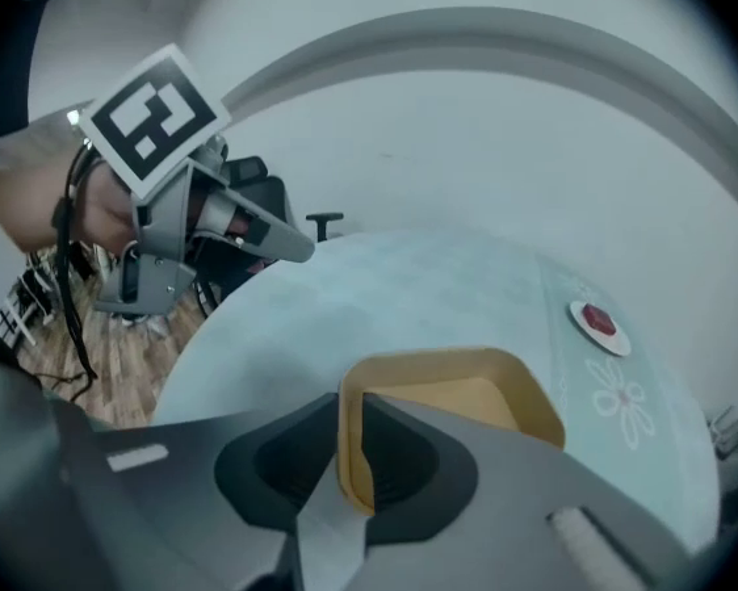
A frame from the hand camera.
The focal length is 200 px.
Q: Depth-wise, the point at (x=240, y=141) or the point at (x=472, y=314): which comes first?
A: point at (x=472, y=314)
Q: Compute the depth of the point at (x=205, y=407) in camera coordinates. (Unit: meters) A rough figure will do. Leave out the unit.
A: 0.14
Q: Distance from camera to the point at (x=430, y=284): does it exceed 0.2 meters?
A: Yep
Q: If I'm looking through this camera, how far away is the point at (x=212, y=187) in meters? A rough figure will do. Leave out the unit.
A: 0.10
